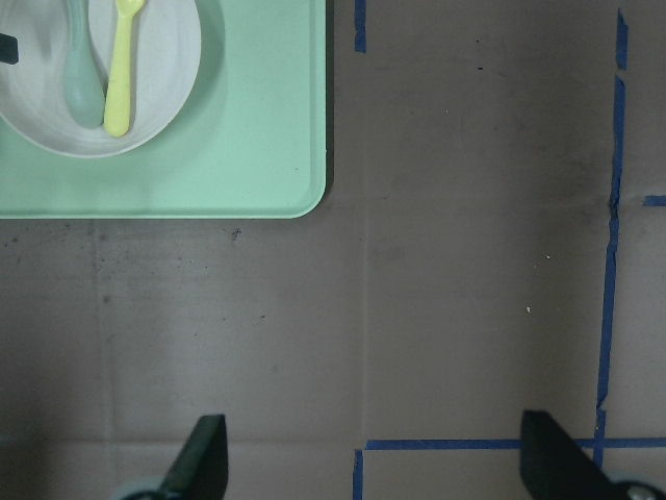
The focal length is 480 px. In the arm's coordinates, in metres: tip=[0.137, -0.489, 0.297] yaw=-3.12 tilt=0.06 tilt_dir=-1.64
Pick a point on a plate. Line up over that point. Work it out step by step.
Plate: at (168, 28)
Where the gripper would land: (349, 300)
Offset right in the image ≈ -0.154 m
Offset up in the image ≈ 0.245 m
Image right, in the arm's axes = (cos(yaw), sin(yaw)) = (cos(-3.12), sin(-3.12)) = (-1.000, -0.022)
Image up, in the arm's axes = (-sin(yaw), cos(yaw)) = (0.022, -1.000)
Move = offset right · image right + offset up · image up = -0.154 · (-1.000, -0.022) + 0.245 · (0.022, -1.000) = (0.159, -0.242) m
New position = tip + move = (0.137, -0.489) + (0.159, -0.242) = (0.296, -0.731) m
Distance to move = √(0.159² + (-0.242)²) = 0.290 m
Lined up already (within 0.02 m)? 0.290 ≥ 0.02, so no
